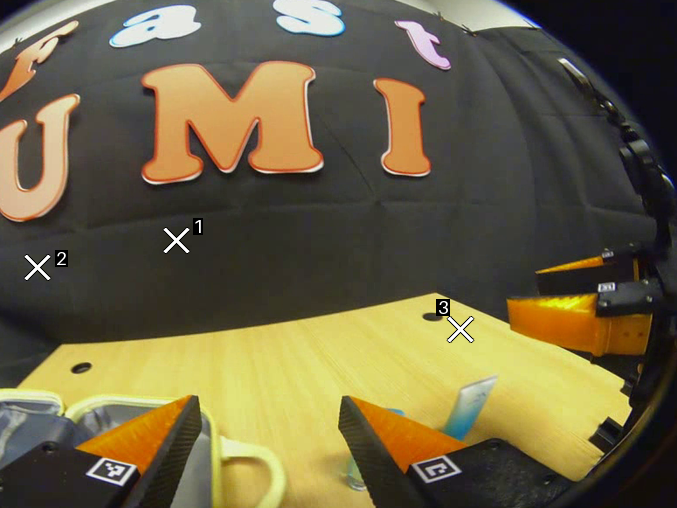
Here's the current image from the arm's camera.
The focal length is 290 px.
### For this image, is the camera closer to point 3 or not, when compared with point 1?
No.

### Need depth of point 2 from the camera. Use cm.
37.9

